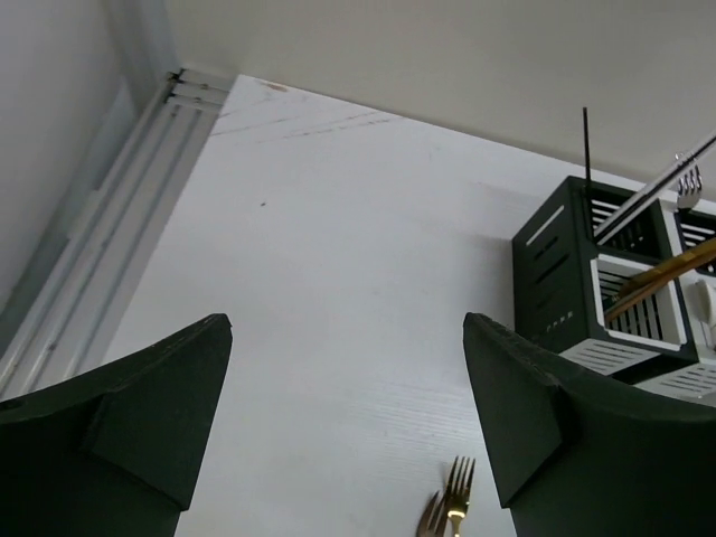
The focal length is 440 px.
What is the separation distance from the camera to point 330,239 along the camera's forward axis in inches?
20.51

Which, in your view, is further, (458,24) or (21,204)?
(458,24)

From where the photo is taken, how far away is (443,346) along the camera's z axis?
1.589ft

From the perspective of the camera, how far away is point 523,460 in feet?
0.309

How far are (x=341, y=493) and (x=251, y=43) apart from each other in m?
0.555

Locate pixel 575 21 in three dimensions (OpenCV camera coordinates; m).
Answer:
(0.246, -0.291, 0.497)

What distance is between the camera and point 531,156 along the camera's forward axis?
0.657m

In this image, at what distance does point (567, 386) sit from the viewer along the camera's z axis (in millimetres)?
81

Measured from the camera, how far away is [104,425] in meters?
0.077

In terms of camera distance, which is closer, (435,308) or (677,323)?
(677,323)

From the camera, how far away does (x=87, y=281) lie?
0.464 metres

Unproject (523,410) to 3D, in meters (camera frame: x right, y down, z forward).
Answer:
(0.035, 0.029, 0.094)

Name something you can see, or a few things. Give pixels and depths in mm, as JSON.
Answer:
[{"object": "containers", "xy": [599, 295], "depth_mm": 393}, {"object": "fork tines", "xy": [453, 509], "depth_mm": 405}]

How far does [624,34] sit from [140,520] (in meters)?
0.634

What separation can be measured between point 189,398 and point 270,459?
1.041 feet

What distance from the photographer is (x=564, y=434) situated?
0.075 m

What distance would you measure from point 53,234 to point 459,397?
0.509 meters

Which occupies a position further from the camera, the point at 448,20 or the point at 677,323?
the point at 448,20
